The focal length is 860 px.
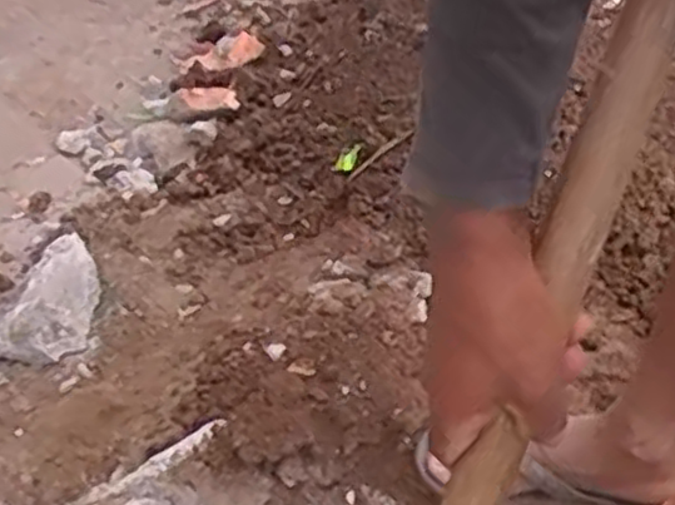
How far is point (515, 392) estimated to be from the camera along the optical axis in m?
0.405

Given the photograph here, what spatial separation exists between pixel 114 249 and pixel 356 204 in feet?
0.970

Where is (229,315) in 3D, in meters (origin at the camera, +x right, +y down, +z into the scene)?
(-0.118, 0.069, 0.957)

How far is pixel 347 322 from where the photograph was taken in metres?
0.884

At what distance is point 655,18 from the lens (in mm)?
396

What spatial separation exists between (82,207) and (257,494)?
529 millimetres

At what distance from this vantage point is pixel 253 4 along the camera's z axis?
5.433 feet

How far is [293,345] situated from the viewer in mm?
863

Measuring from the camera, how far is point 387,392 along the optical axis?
842 millimetres

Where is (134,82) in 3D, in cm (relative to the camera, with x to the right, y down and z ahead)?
(-32.7, -27.6, 141.6)

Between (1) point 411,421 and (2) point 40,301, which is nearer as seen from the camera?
(1) point 411,421

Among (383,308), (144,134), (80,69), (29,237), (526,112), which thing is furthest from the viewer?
(80,69)

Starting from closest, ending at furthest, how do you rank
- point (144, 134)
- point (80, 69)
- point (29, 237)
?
1. point (29, 237)
2. point (144, 134)
3. point (80, 69)

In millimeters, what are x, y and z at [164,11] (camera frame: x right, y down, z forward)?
(-322, -450, 1633)

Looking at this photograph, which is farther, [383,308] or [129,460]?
[383,308]

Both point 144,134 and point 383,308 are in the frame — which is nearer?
point 383,308

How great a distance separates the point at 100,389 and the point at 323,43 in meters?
0.596

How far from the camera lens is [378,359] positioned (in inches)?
34.10

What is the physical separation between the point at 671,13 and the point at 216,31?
1261 mm

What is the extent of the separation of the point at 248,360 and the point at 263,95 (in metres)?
0.475

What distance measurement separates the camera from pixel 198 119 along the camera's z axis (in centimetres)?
124.0

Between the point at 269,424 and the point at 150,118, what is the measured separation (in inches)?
25.88

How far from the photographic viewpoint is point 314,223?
103.9cm
